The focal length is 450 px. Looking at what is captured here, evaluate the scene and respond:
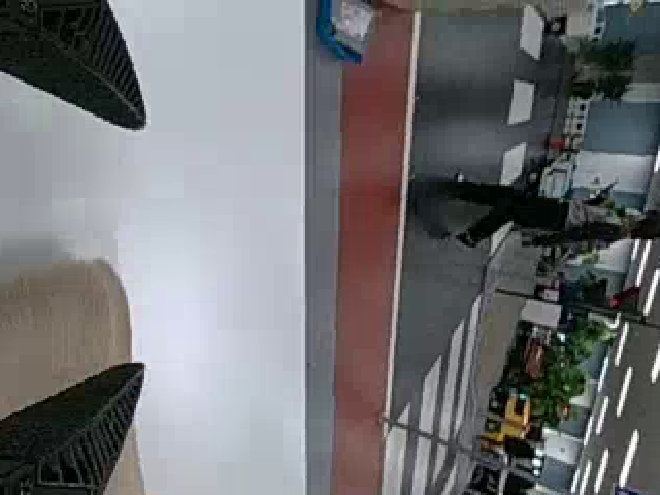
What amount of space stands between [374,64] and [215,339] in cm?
221.5

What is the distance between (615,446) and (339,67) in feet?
34.773

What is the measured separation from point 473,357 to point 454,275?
252.0 cm

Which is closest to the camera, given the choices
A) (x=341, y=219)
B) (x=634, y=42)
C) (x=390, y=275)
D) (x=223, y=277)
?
(x=223, y=277)

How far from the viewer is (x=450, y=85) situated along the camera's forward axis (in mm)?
3520

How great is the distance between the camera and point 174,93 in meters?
0.294

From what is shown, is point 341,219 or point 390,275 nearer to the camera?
point 341,219

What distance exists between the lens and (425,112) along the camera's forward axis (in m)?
3.125

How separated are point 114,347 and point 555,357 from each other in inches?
512.01

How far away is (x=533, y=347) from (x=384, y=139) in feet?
34.564

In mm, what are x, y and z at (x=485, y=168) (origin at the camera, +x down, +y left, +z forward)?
(-951, -1861, 5356)

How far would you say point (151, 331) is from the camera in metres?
0.320

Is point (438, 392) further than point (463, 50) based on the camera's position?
Yes

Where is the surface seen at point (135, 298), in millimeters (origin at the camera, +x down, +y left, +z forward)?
(34, 133, 302)

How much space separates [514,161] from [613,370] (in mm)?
7627

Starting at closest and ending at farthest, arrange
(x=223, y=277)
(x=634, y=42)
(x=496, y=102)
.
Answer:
1. (x=223, y=277)
2. (x=496, y=102)
3. (x=634, y=42)

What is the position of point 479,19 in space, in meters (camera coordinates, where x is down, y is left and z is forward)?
(-2.017, -1.321, 3.933)

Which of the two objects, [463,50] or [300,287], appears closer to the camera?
[300,287]

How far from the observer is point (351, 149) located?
2.252m

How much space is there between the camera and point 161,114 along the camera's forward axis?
28.9cm

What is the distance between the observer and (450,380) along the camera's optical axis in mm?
5716

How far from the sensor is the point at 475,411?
7.759 metres

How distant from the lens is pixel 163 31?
0.277 m
